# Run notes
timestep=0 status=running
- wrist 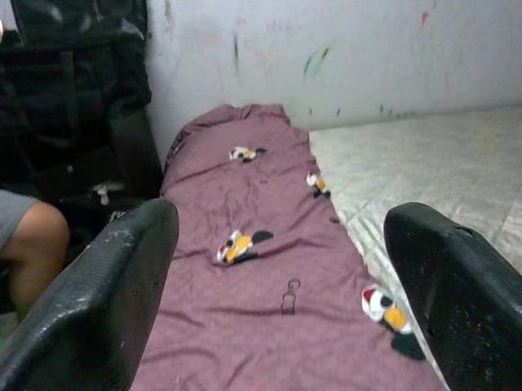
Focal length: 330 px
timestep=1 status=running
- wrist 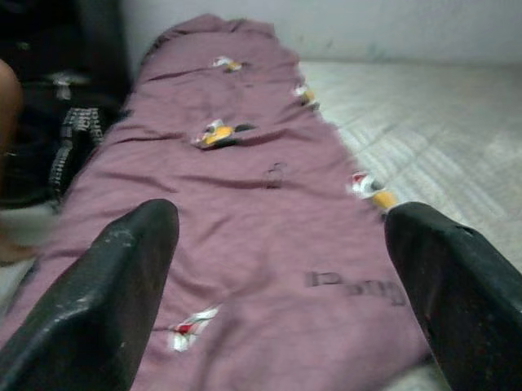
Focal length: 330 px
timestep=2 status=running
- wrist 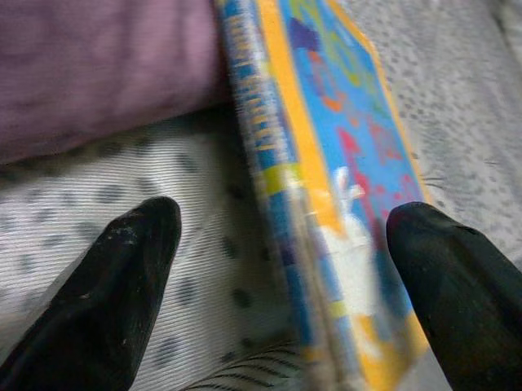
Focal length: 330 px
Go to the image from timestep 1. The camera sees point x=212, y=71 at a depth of 96.7cm.
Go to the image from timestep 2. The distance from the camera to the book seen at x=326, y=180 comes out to 9.5cm.
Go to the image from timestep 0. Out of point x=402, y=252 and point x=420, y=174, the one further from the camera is point x=420, y=174.
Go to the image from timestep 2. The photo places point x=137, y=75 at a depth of 8.7cm.
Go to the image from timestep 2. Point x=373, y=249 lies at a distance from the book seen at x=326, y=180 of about 2.6cm.
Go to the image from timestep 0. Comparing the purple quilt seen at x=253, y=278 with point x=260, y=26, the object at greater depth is point x=260, y=26.
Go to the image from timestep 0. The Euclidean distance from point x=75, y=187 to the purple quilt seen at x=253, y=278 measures 73.0cm.
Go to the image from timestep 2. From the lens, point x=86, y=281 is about 6.1cm away.
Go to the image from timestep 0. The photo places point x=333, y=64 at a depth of 128.2cm.
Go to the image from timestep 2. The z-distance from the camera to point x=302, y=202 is 8.3cm.
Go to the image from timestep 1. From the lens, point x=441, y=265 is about 7.3cm away.
